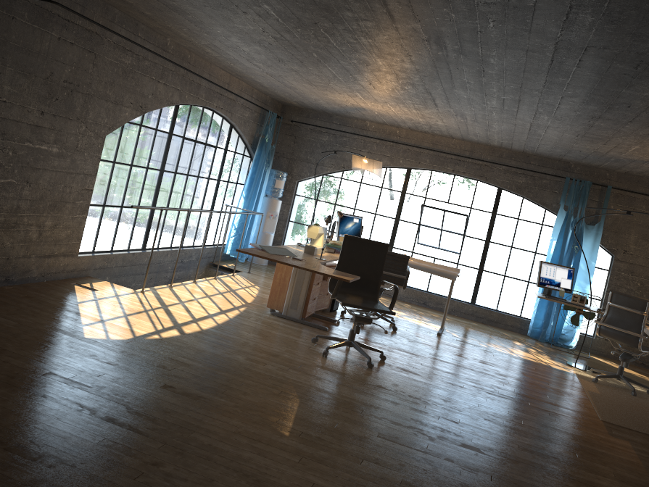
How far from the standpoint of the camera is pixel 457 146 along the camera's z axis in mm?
9364

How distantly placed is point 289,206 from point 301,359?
5.09 metres

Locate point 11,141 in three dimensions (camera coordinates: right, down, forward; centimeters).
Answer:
(-241, -78, 486)

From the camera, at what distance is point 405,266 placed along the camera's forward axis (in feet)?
23.6

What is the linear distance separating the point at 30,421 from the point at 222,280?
4.74m

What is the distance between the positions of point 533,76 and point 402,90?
198cm

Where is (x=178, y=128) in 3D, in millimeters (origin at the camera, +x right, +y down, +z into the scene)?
(-8166, -6401, 35223)

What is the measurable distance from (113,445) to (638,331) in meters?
5.72

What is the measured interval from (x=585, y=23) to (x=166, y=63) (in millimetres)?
4575

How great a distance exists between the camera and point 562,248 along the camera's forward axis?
347 inches

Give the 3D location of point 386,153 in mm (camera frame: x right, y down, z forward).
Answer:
(935, -1360, 9641)

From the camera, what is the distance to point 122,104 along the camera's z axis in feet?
19.9

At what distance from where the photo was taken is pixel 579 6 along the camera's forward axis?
9.92 feet

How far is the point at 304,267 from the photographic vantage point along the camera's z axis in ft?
16.4

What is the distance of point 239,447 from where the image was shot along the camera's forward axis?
10.9 ft

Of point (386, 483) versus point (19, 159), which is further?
point (19, 159)

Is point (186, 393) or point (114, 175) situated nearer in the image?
point (186, 393)

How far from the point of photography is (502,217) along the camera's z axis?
2100 cm

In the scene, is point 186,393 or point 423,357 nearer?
point 186,393

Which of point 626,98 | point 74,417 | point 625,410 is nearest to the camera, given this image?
point 74,417

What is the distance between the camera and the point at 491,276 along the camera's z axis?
1963 cm

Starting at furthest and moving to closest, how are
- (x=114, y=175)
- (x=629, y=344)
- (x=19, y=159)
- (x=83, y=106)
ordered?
(x=114, y=175)
(x=629, y=344)
(x=83, y=106)
(x=19, y=159)

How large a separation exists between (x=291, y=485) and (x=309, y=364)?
6.71ft
